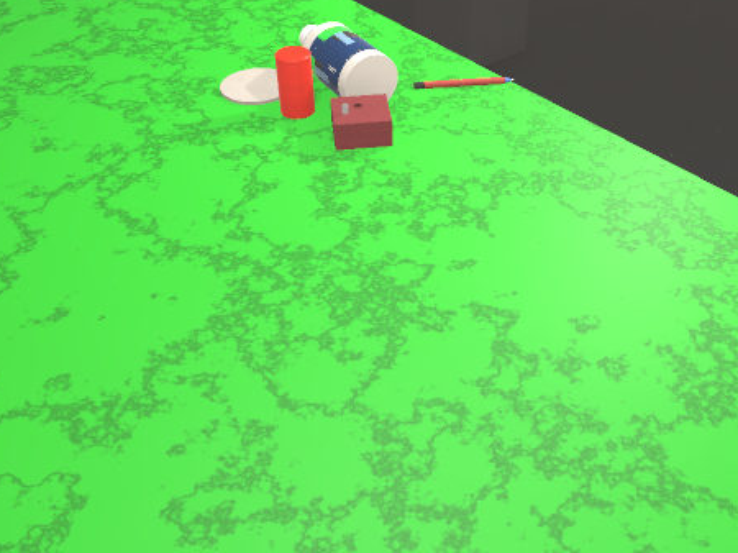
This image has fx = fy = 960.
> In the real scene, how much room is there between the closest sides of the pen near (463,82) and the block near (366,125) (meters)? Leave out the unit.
0.074
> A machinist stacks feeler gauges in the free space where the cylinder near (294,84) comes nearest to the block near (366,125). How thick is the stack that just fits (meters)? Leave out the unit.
0.028
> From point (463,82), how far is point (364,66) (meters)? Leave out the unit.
0.137
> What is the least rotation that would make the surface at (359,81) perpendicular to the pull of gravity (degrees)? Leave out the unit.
90
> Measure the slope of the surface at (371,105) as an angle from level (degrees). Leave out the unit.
0
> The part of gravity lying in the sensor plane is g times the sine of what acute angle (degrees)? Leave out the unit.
51
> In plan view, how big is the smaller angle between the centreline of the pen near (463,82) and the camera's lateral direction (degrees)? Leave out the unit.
4
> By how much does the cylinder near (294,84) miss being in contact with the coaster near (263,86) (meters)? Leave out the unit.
0.017
